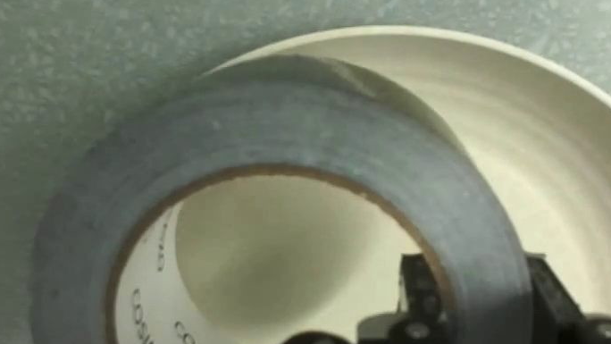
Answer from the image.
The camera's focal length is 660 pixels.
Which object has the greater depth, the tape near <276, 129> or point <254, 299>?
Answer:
point <254, 299>
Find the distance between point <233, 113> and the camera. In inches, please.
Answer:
5.3 inches
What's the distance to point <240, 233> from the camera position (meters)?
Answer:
0.268 meters
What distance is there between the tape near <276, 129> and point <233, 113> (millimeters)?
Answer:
9 millimeters
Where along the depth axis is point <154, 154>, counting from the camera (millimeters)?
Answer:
137 millimeters
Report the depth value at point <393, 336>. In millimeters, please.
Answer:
124 millimeters
